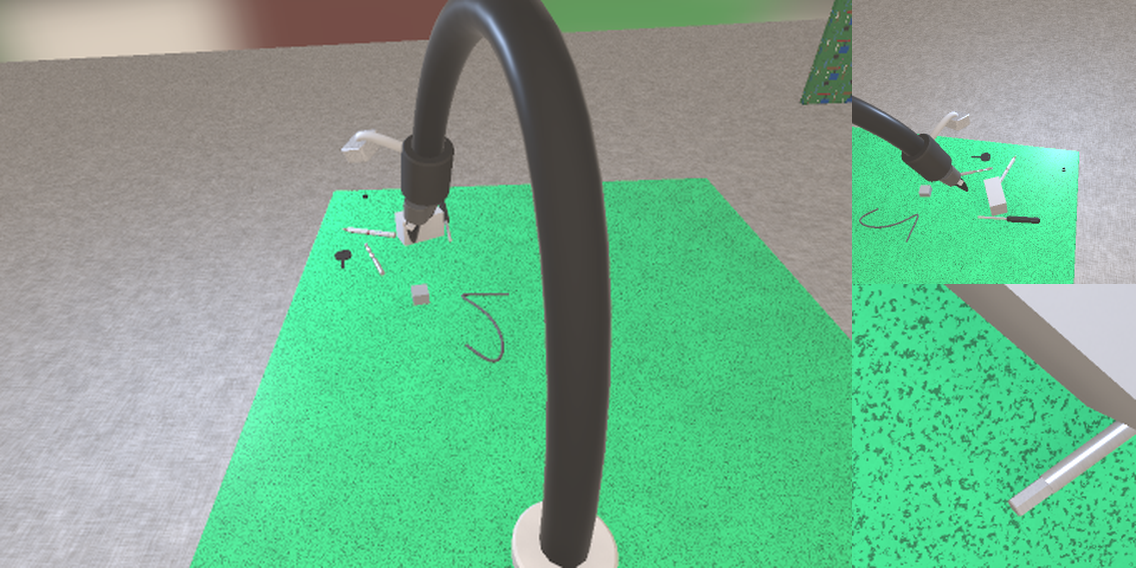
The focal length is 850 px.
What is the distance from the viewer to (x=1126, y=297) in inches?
6.58

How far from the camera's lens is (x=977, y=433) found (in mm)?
215

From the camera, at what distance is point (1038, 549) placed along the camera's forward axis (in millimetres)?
232

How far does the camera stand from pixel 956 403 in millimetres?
210
